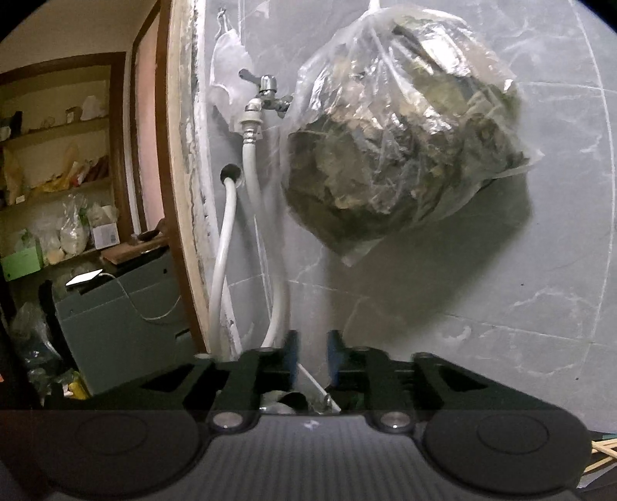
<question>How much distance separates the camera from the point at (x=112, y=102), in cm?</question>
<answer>110.4</answer>
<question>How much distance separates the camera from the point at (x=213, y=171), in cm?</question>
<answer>50.6</answer>
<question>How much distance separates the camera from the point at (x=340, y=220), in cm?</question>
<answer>25.7</answer>
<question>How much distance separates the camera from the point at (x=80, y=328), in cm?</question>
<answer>61.6</answer>
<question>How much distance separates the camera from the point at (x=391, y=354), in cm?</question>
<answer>43.8</answer>
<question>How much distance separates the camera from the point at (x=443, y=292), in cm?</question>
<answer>35.2</answer>
